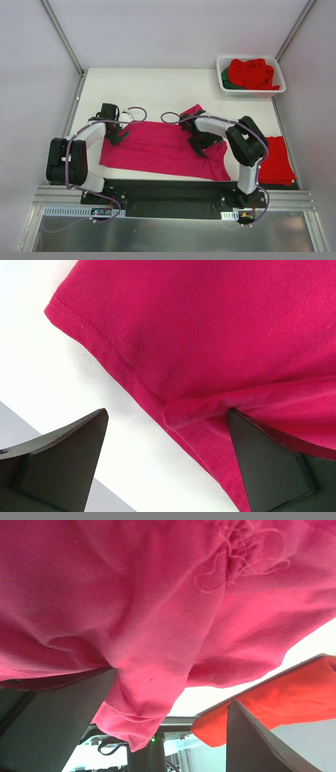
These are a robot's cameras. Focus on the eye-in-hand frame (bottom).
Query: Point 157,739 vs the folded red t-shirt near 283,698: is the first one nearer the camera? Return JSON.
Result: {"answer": false}
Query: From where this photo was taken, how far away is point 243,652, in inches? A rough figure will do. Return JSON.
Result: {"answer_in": 6}
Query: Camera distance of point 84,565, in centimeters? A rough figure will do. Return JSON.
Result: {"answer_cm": 8}
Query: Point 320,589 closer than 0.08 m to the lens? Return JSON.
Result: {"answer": false}
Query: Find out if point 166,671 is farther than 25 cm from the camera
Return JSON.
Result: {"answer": false}
